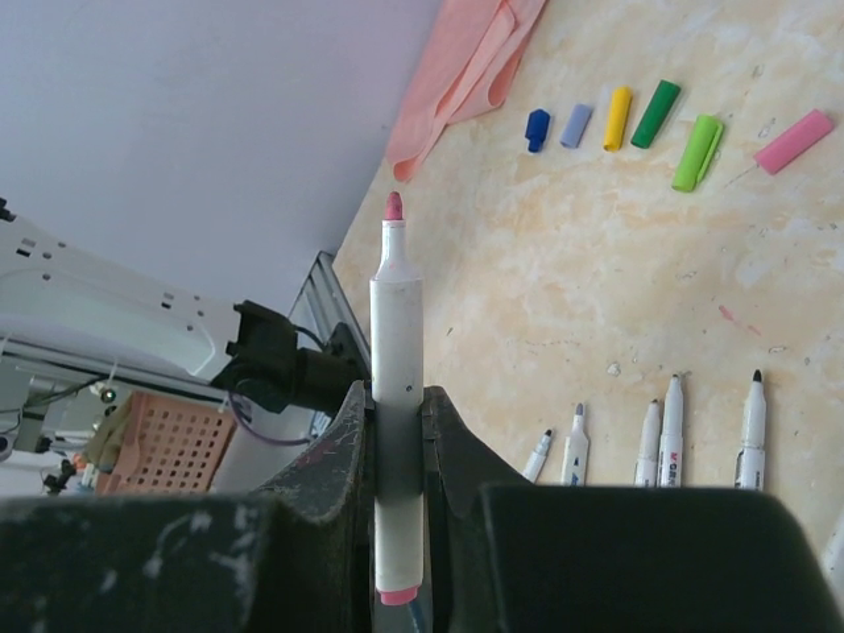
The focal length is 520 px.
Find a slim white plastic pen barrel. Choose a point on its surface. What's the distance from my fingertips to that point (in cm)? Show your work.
Where the fingertips would meet: at (408, 391), depth ~ 14.9 cm
Slim white plastic pen barrel: at (397, 282), depth ~ 11.6 cm
Forward = object depth - fingertip depth = 11.6 - 14.9 = -3.3 cm
Right of the fingertips ~ -0.2 cm
Down from the fingertips ~ -2.9 cm
Total distance = sqrt(forward**2 + right**2 + down**2) = sqrt((-3.3)**2 + (-0.2)**2 + (-2.9)**2) = 4.4 cm
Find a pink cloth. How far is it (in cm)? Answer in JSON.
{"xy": [462, 82], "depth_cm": 56.3}
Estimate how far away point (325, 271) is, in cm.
77.7
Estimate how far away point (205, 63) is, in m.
0.65
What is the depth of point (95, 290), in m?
0.41
